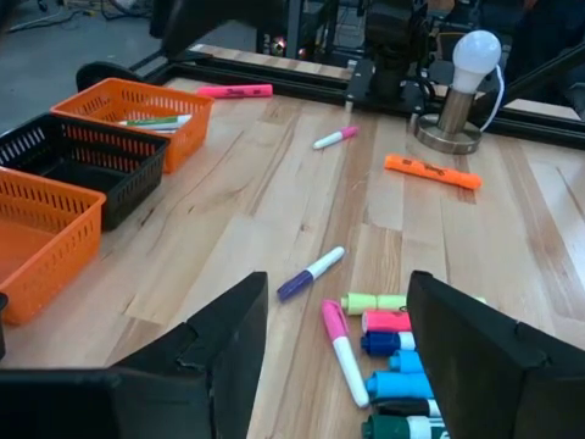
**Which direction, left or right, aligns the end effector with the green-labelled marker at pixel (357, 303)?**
Right

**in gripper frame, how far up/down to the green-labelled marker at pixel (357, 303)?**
Down 4.7 in

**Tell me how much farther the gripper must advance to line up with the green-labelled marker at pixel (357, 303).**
7.5 in

